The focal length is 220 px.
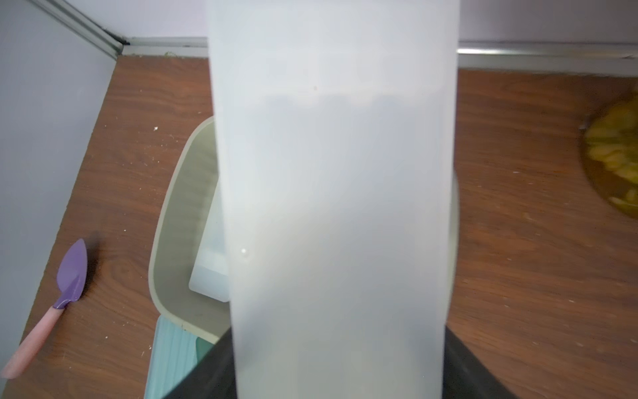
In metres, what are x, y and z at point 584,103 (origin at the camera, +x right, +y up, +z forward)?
(0.315, 0.110, 0.271)

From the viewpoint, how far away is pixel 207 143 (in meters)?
0.322

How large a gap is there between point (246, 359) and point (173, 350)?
0.340 metres

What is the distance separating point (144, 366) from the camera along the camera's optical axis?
33.3 cm

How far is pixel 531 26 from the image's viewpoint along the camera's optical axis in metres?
0.265

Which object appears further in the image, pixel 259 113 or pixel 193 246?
pixel 193 246

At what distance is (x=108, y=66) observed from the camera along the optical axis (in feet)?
1.593

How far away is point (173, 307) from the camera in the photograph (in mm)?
279

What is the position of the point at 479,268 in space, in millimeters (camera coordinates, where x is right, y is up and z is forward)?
(180, -74, 263)

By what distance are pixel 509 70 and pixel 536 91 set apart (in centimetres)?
4.3

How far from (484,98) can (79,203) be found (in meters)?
0.710

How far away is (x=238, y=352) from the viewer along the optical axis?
0.065 metres

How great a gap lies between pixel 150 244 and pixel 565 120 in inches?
24.20

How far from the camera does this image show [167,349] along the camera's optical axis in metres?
0.308

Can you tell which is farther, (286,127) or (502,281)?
(502,281)

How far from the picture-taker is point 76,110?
1.489ft

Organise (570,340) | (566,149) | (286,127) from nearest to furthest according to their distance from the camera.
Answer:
(286,127) → (570,340) → (566,149)

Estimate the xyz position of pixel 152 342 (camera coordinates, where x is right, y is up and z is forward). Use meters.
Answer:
(-0.263, -0.201, 0.337)

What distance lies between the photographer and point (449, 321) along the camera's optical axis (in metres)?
0.259

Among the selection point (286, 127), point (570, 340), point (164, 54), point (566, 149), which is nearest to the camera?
point (286, 127)

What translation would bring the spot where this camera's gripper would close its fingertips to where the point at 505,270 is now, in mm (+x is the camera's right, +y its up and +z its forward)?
(206, -24, 162)

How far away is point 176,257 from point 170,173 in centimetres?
15.7

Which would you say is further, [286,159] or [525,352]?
[525,352]

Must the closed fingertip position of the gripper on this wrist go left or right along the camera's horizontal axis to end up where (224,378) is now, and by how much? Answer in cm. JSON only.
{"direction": "left", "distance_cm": 2.7}

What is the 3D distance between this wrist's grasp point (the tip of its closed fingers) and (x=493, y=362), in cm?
26.1

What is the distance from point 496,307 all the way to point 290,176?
0.993 ft

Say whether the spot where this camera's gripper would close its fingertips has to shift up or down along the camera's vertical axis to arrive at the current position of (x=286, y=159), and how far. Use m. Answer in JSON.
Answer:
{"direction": "up", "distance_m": 0.061}
